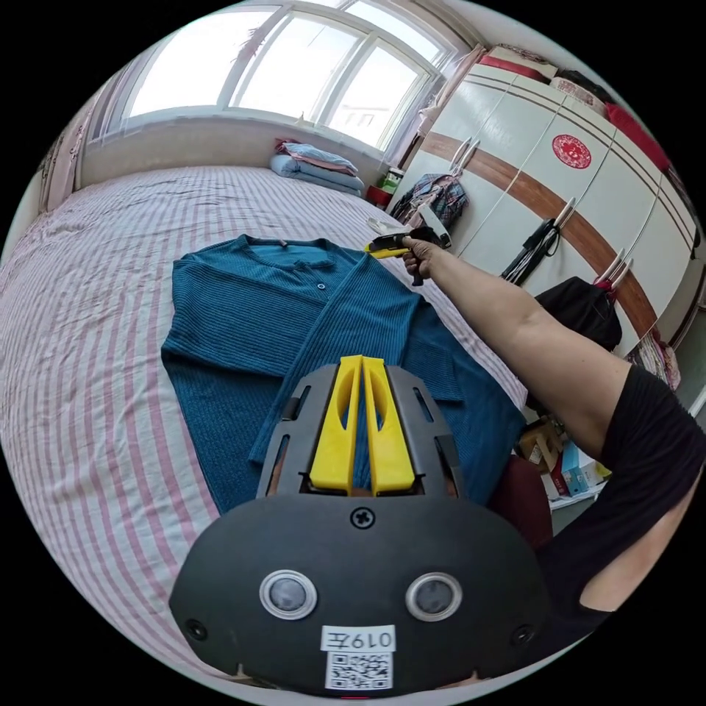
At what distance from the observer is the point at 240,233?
537mm

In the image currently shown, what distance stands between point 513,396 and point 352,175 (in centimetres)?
211.1

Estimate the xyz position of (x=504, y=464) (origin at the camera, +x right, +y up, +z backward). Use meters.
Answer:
(0.376, -0.272, -0.399)

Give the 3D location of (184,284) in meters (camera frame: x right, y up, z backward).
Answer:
(-0.341, 0.144, -0.314)

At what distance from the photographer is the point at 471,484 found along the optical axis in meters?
0.316

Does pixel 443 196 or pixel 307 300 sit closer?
pixel 307 300

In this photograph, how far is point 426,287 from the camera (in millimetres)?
792

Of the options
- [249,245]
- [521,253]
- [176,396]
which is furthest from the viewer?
[521,253]

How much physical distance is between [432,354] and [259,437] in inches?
17.00

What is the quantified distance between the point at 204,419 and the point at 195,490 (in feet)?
0.318

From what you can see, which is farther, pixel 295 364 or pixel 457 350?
pixel 457 350

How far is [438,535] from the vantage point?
0.041m

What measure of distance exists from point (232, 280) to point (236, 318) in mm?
118

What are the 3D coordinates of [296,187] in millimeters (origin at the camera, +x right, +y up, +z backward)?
(-398, 1138, -1084)

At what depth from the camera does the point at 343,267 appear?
2.032 ft

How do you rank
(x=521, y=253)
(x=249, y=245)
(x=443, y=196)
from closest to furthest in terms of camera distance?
(x=249, y=245) → (x=521, y=253) → (x=443, y=196)

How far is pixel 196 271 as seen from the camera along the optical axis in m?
0.351

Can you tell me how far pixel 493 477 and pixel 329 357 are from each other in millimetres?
446

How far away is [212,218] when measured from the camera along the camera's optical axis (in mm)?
541

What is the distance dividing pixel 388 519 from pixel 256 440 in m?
0.253

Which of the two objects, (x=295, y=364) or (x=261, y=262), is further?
(x=261, y=262)

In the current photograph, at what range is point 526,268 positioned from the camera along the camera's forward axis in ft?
4.560

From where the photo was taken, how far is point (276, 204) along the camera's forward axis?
77.9cm
